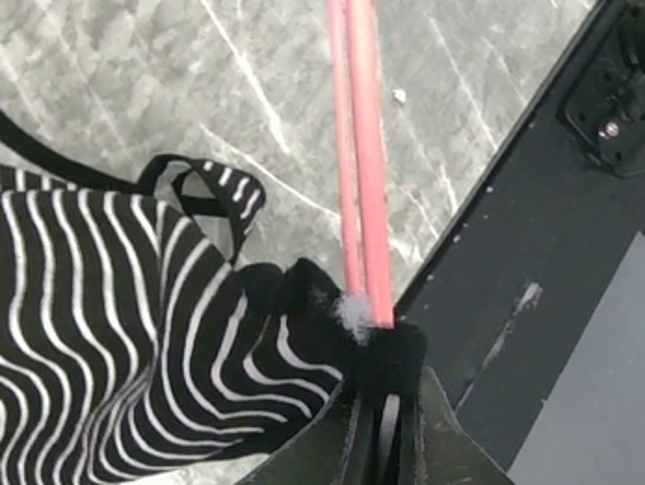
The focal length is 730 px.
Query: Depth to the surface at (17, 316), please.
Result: 0.339 m
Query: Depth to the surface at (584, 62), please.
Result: 0.497 m
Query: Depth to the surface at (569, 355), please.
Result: 0.468 m
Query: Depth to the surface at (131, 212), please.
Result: 0.371 m
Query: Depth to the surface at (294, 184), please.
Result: 0.419 m
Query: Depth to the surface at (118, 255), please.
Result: 0.358 m
